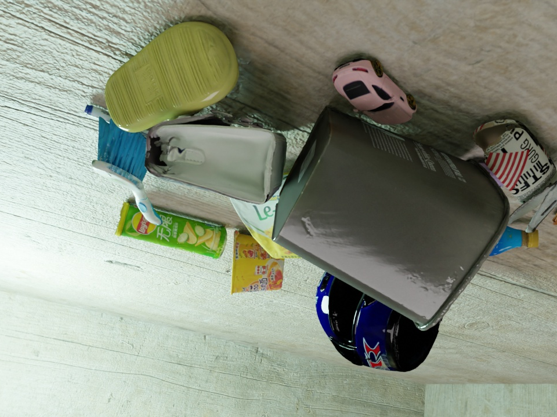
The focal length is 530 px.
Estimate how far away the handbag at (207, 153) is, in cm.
65.7
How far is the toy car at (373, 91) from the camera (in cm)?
60.9
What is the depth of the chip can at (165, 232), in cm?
110.1
